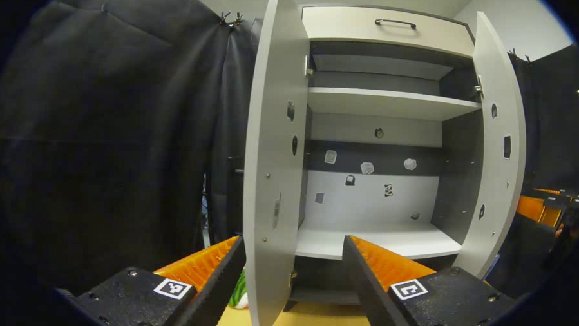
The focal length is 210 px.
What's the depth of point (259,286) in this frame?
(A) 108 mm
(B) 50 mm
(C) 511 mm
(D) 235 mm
(D)
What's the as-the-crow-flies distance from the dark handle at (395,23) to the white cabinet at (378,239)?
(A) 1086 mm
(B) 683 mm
(B)
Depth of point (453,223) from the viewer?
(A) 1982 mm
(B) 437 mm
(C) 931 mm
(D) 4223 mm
(B)
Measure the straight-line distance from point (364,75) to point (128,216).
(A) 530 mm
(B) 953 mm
(B)
